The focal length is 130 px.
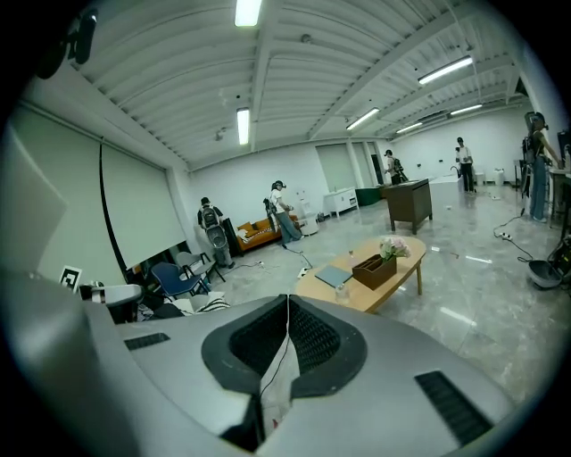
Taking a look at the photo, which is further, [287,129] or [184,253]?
[287,129]

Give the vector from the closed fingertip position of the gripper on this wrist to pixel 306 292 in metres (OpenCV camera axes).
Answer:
(0.113, 0.335, 0.661)

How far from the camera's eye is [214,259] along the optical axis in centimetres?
328.7

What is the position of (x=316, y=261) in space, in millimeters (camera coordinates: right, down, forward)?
(428, 513, 2055)

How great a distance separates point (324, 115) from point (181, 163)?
4.014 m

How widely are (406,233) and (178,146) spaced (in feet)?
15.829

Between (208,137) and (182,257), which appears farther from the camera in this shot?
(208,137)

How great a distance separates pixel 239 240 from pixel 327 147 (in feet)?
15.144

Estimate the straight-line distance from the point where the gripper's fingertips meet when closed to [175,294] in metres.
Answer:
2.023

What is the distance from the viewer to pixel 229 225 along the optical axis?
3319 millimetres

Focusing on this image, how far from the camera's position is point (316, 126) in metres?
3.427

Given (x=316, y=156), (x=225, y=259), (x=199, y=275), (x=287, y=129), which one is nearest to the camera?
(x=199, y=275)

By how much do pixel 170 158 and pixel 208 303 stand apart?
3.184 metres

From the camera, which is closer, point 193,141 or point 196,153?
point 193,141

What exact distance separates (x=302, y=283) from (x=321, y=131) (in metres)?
4.967

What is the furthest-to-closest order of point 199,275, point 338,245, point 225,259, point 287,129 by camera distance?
point 287,129 → point 225,259 → point 338,245 → point 199,275

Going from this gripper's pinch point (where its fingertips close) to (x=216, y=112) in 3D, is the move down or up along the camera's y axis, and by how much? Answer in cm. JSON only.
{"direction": "up", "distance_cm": 214.7}

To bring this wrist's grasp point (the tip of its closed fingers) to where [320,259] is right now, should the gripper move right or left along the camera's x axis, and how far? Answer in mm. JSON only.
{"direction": "right", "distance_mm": 506}

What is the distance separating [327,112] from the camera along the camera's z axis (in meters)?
2.781

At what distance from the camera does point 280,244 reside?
3476mm

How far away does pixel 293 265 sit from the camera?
2144 mm

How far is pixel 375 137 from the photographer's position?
453.2 centimetres

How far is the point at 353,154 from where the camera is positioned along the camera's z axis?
4851 mm

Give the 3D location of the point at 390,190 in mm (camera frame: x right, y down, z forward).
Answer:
(1624, -607, 1818)

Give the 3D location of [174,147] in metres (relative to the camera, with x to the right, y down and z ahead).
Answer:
(-2.555, -1.801, 2.187)

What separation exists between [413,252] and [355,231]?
6.692 ft

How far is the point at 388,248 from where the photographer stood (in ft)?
2.001
